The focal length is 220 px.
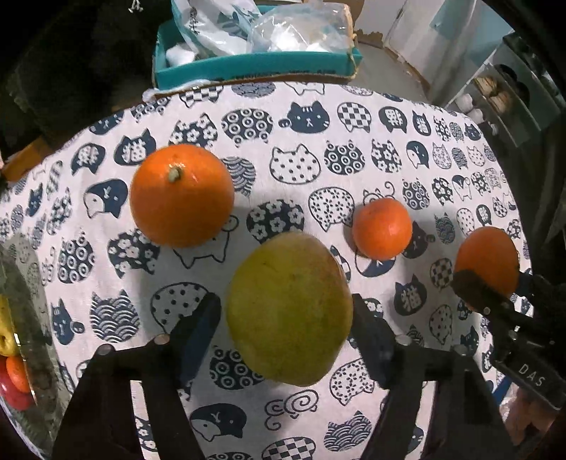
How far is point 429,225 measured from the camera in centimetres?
18.0

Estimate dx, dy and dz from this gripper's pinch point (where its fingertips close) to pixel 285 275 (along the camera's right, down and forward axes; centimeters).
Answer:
(0.2, -2.1, -4.8)

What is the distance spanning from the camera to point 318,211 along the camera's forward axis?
0.16 m

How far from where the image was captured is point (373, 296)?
15.4 cm

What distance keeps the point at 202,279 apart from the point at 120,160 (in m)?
0.12

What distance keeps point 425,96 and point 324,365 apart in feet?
5.08

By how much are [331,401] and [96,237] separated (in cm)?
20.4

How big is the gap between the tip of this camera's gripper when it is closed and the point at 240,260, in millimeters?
35

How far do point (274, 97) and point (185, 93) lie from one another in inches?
3.14

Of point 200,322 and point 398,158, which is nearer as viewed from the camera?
point 200,322

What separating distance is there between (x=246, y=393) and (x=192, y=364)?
7.1cm

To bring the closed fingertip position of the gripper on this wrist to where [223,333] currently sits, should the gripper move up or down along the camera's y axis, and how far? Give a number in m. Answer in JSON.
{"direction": "down", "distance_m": 0.026}

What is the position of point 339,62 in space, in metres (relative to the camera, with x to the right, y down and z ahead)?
(0.098, -0.297, 0.267)

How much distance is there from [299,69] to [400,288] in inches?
13.23

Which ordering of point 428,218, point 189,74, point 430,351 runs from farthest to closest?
point 189,74 → point 428,218 → point 430,351

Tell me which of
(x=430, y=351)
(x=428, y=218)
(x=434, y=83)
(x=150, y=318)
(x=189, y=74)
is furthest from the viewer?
(x=434, y=83)

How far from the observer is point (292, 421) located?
0.375 feet

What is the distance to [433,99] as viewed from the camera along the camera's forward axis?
871 mm

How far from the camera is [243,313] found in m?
0.08

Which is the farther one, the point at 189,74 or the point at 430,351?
the point at 189,74

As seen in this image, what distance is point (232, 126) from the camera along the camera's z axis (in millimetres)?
153

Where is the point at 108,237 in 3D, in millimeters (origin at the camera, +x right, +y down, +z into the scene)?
(-120, -1, 115)

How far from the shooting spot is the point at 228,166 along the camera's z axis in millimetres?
154

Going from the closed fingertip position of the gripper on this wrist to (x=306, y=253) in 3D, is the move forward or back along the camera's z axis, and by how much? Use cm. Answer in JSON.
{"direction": "back", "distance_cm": 4.0}

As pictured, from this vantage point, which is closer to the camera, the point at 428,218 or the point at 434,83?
the point at 428,218

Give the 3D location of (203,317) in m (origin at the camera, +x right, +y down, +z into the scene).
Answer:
(-0.034, 0.034, 0.086)

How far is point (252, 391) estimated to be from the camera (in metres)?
0.12
